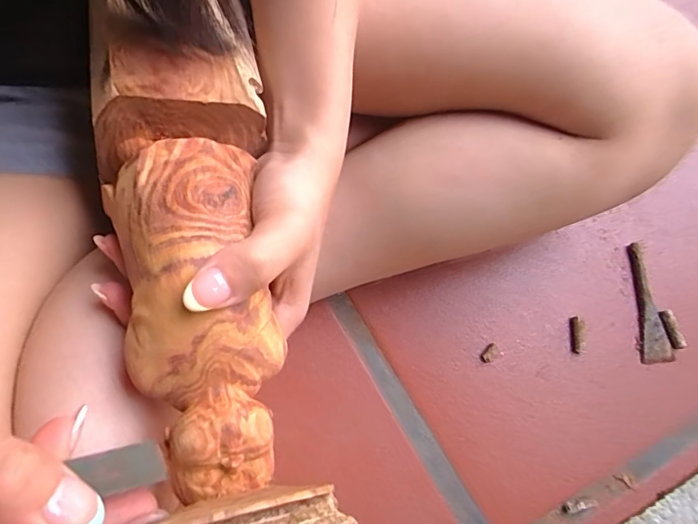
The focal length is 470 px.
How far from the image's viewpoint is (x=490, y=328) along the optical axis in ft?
1.33

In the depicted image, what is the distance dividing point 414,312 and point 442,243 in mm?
101

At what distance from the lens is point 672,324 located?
0.43m

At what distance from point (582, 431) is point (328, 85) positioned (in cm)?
34.2

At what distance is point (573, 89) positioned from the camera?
0.28 metres

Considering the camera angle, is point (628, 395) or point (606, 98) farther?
point (628, 395)

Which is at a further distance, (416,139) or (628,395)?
(628,395)

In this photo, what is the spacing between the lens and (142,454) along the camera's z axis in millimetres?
156

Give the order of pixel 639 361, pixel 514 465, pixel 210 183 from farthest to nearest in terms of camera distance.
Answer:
pixel 639 361, pixel 514 465, pixel 210 183

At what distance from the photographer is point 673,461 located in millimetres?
407

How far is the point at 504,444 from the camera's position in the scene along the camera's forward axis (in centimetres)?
38.5

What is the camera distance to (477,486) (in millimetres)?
379

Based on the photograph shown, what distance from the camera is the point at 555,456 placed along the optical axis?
39.0 centimetres

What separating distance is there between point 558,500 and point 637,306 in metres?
0.18

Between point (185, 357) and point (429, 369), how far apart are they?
0.854 feet

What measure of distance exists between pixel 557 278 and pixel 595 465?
154mm

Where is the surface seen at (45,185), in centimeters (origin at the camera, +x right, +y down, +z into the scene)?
(-17.0, -4.3, 24.6)

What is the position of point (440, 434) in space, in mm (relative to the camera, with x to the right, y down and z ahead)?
(72, 140, 385)

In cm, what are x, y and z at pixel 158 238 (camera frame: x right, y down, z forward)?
(-7.6, -0.9, 17.8)

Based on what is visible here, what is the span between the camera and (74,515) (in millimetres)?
125

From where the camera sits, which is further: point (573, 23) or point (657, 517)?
point (657, 517)

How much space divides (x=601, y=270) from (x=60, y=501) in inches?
17.29

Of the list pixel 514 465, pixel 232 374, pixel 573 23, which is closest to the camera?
pixel 232 374
